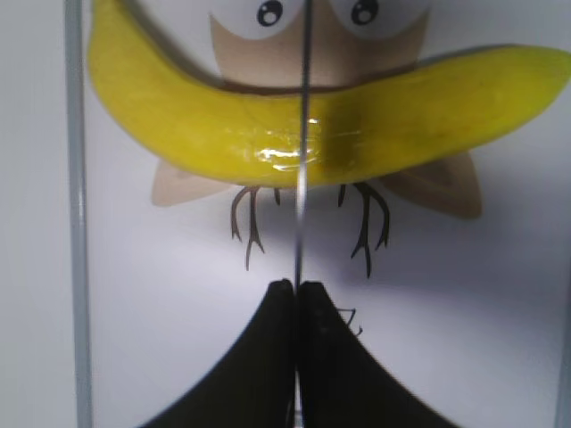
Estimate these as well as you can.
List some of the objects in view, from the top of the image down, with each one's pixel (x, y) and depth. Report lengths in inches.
- yellow banana: [367, 131]; 5.9 in
- white owl print tray: [451, 270]; 7.4 in

